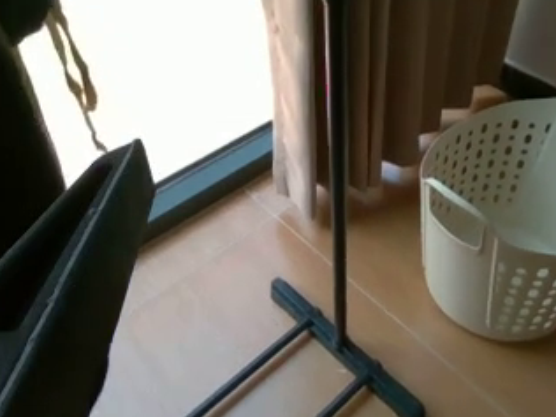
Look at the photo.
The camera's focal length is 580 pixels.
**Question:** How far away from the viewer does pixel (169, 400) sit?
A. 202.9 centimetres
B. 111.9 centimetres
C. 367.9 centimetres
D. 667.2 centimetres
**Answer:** B

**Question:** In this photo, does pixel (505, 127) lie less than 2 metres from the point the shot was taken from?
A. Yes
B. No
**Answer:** A

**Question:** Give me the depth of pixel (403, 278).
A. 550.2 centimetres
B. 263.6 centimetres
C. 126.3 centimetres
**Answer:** C

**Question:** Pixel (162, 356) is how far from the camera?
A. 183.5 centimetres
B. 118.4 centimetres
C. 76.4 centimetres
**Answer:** B

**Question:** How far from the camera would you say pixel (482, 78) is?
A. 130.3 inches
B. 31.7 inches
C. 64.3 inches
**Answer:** C

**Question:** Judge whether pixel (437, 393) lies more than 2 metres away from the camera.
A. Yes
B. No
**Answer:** B

